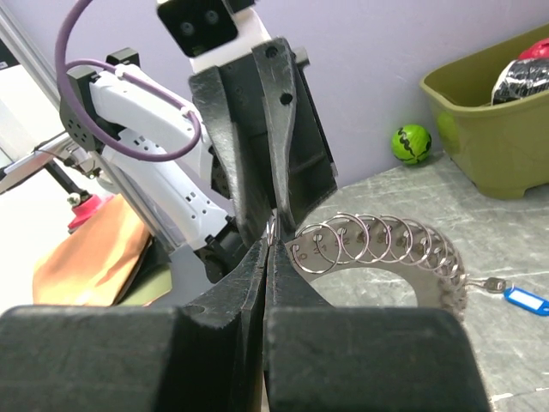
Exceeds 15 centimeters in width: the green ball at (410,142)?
No

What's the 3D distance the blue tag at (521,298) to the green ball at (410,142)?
38 centimeters

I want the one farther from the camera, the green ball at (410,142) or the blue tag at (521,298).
The green ball

